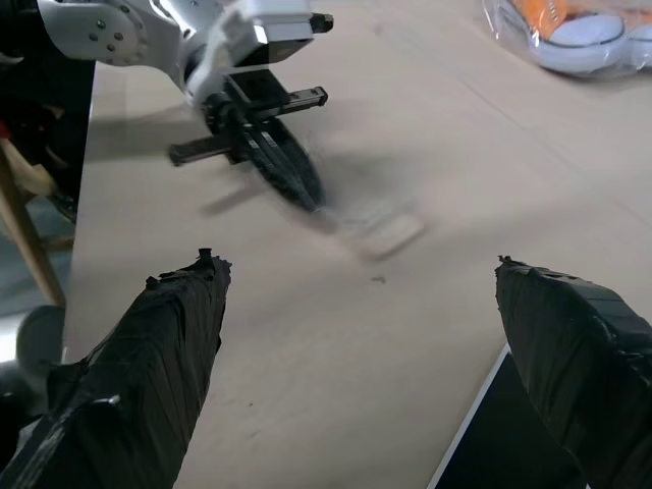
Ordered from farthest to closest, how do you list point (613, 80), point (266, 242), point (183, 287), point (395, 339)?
point (613, 80) > point (266, 242) > point (395, 339) > point (183, 287)

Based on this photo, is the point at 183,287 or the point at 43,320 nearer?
the point at 183,287

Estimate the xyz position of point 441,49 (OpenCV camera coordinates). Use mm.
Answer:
(141, -227, 467)

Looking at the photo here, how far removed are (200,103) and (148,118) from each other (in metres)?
0.095

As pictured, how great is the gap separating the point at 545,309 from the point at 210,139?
23.8 cm

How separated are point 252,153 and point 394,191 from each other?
0.352 ft

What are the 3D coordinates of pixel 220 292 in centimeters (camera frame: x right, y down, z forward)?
(-2.4, 1.2, 9.6)

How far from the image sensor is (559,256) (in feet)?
0.852

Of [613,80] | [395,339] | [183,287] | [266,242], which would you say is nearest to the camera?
[183,287]

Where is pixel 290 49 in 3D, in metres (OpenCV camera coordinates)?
(-0.018, -0.121, 0.249)

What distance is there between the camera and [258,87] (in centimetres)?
26.8

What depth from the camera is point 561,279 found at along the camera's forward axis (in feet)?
0.258

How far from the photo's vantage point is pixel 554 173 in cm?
32.3

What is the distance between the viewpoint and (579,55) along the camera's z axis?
0.389 metres

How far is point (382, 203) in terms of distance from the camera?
11.40 inches

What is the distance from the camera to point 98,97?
1.233 feet

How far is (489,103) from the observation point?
39.9cm

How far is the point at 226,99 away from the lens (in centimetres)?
26.9

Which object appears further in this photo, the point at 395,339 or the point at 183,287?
the point at 395,339

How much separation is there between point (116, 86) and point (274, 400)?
36.4 cm

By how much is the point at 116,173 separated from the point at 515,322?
0.938ft

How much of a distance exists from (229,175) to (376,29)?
0.330 metres

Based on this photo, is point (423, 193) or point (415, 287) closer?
point (415, 287)
